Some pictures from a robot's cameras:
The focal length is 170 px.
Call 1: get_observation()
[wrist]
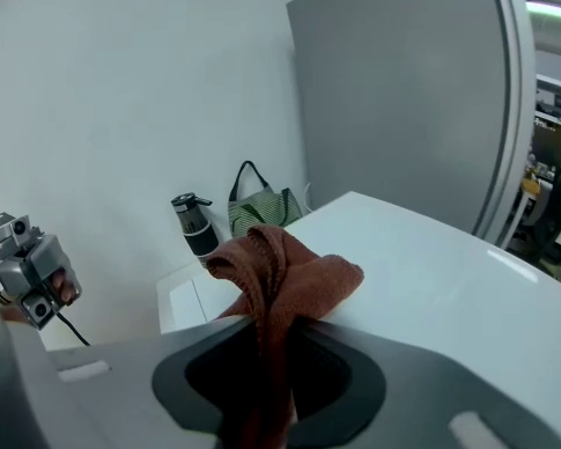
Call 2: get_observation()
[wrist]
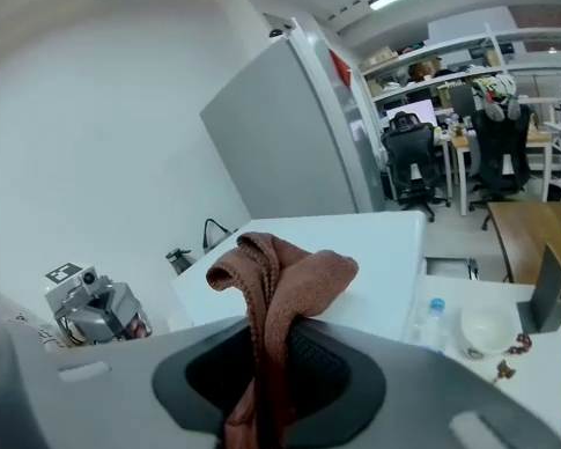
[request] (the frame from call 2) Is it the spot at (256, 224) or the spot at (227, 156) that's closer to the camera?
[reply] The spot at (256, 224)
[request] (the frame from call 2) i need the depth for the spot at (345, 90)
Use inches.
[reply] 20 in
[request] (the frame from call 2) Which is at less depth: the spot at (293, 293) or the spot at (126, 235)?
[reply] The spot at (293, 293)
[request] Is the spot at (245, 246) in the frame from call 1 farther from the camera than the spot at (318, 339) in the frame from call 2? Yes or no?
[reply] Yes
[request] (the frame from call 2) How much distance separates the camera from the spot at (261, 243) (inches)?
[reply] 4 in
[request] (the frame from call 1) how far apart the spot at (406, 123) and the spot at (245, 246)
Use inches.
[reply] 17 in
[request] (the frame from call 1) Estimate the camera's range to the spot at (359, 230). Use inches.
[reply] 8 in
